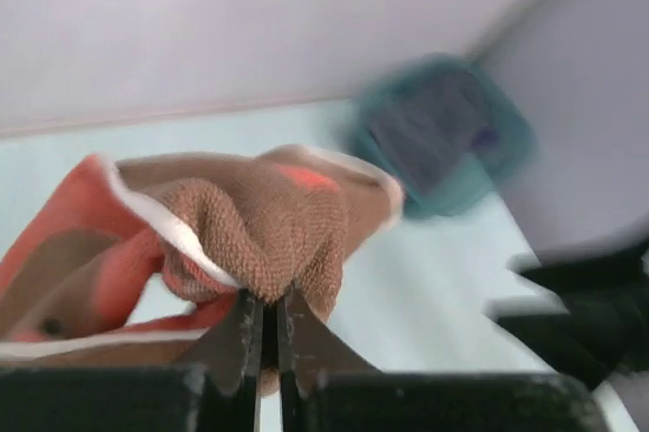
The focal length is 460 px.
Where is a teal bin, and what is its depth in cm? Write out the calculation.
Location: (485, 176)
Endpoints: (388, 78), (488, 193)
Span in the image = √((488 - 388)² + (193 - 78)²) = 152 px
Actual span ≈ 25.9 cm
Distance from the camera = focal length × actual span / span in the image = 460 × 25.9 / 152 = 78.4 cm
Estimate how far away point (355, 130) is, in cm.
70.5
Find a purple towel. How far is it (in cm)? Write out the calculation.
Location: (439, 124)
Endpoints: (413, 93), (460, 160)
Span in the image = √((460 - 413)² + (160 - 93)²) = 82 px
Actual span ≈ 14.0 cm
Distance from the camera = focal length × actual span / span in the image = 460 × 14.0 / 82 = 78.5 cm
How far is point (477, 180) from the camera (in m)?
0.777
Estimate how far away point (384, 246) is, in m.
0.684
